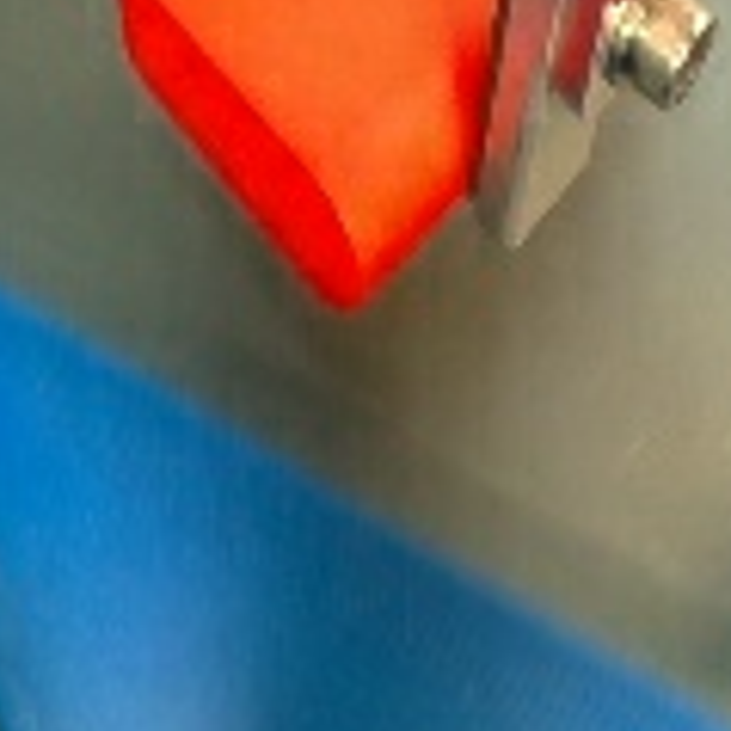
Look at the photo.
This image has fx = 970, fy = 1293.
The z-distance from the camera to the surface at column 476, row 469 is 16.1 centimeters.
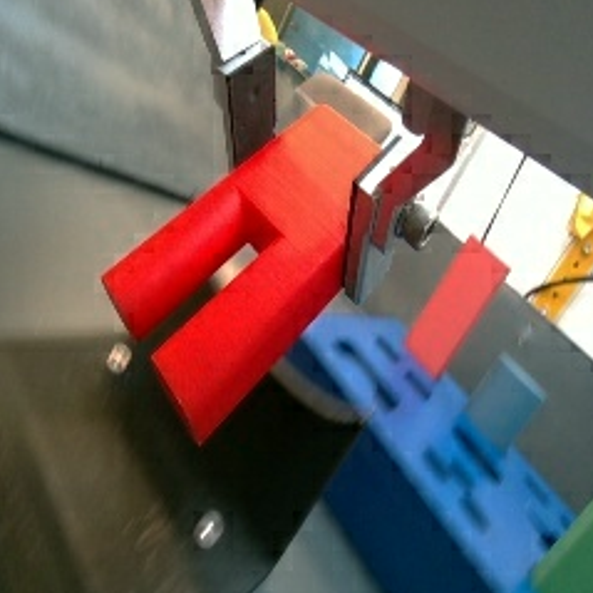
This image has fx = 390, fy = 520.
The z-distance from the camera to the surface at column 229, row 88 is 12.8 centimeters.
